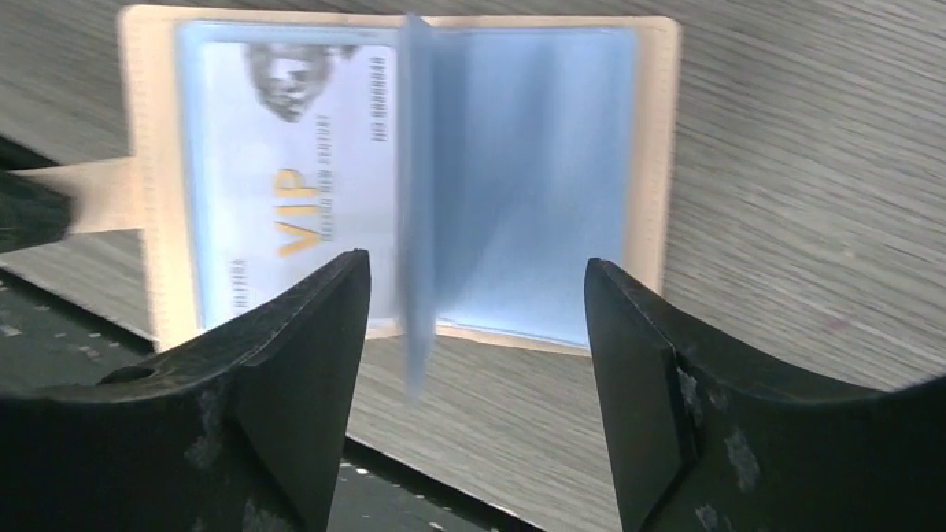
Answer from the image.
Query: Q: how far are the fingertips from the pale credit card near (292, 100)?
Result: 70 mm
